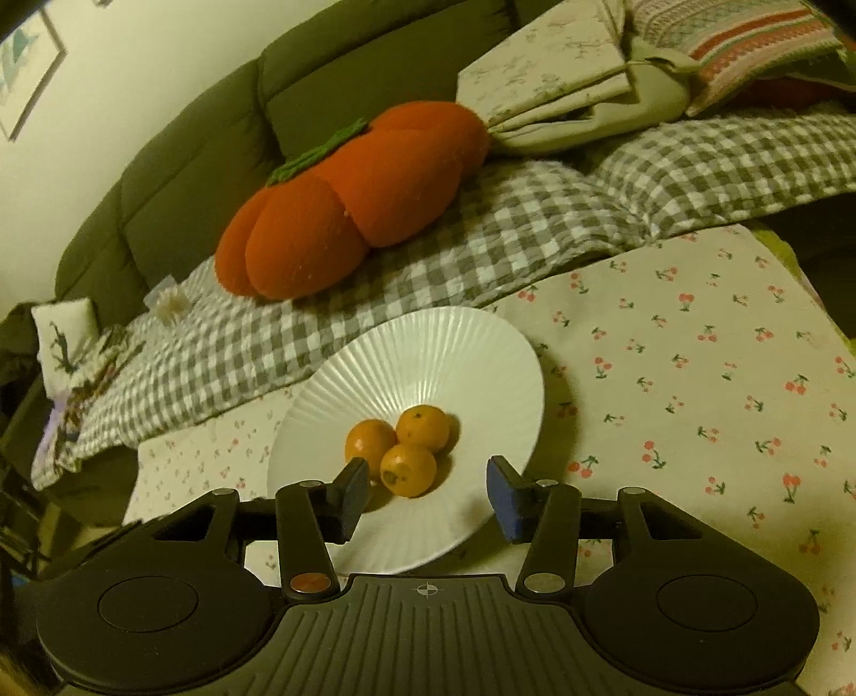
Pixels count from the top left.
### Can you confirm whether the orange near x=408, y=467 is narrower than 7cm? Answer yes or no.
yes

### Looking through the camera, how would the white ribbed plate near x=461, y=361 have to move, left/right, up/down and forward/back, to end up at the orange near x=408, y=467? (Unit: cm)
left: 3.6, down: 6.4 and back: 5.8

